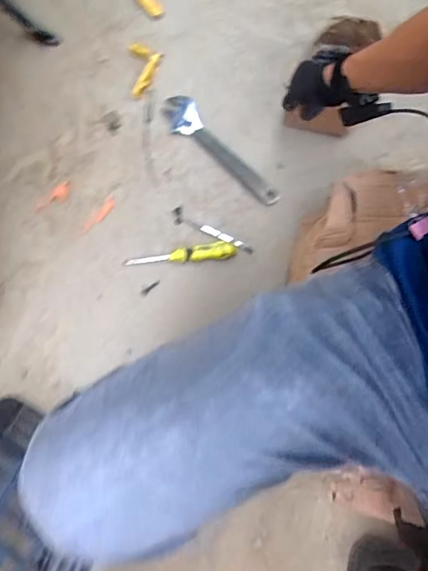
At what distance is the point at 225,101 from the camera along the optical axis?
86.1 centimetres

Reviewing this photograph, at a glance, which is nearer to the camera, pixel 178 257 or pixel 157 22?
pixel 178 257

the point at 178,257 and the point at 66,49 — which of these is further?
the point at 66,49

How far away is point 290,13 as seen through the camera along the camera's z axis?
0.91m

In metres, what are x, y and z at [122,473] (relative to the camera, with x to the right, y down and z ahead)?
(-0.058, 0.118, 0.287)

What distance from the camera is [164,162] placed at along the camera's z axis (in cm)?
83.9

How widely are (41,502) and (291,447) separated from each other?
182 millimetres

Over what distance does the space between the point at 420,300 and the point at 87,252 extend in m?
0.59

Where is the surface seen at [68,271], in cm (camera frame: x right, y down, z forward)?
(-26.8, -2.9, 79.6)

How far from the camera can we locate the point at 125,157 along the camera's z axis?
2.744 ft

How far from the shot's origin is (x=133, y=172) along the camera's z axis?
835 millimetres

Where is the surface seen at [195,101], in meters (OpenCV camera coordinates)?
(-0.038, -0.378, 0.855)

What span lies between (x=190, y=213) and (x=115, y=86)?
32.9 cm

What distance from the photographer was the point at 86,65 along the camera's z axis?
88.1cm

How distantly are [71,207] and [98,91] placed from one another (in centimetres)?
27.0

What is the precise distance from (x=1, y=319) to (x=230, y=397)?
2.005 feet

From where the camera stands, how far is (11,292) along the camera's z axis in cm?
79.2

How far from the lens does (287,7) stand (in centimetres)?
90.9

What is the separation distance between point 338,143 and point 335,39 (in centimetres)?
20.5

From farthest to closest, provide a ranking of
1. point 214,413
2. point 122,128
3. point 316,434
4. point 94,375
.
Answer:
point 122,128 → point 94,375 → point 316,434 → point 214,413

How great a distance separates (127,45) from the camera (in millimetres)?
883

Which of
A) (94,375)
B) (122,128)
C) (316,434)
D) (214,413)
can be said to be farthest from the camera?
(122,128)

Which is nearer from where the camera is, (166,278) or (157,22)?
(166,278)
